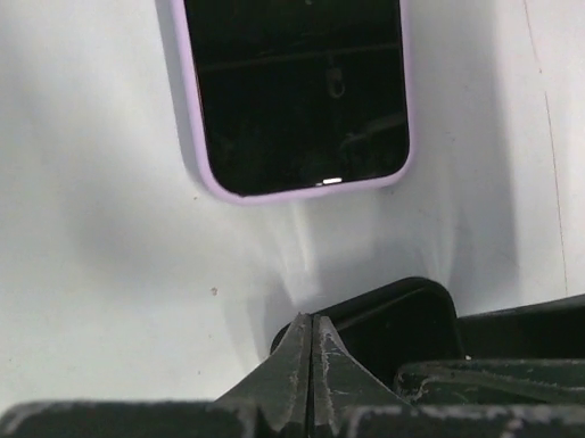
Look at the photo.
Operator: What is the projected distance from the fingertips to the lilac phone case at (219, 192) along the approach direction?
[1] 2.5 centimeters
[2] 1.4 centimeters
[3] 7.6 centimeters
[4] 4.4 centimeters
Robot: [1]
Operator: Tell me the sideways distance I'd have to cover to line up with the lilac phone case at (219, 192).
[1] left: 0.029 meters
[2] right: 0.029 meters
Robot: [1]
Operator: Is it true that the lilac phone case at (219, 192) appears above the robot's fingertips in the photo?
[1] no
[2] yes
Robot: [2]
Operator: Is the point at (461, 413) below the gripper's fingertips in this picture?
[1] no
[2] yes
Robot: [2]
